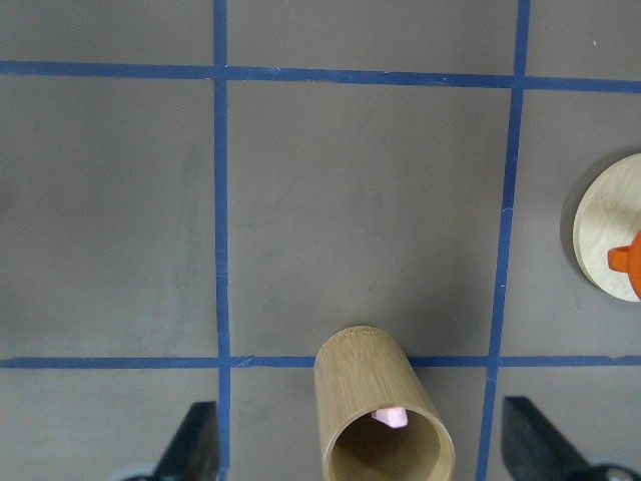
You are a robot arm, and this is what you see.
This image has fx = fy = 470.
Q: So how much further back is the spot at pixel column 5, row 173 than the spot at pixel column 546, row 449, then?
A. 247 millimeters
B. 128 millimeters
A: A
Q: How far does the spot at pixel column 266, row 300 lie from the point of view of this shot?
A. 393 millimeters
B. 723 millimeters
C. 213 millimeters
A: A
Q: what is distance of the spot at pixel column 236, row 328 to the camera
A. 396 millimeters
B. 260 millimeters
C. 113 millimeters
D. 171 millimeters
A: A
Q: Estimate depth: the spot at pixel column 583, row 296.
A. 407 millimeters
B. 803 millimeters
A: A
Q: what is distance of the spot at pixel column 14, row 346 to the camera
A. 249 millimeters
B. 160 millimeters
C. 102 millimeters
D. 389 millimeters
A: D
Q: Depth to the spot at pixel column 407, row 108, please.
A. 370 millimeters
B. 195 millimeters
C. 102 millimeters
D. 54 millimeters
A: A
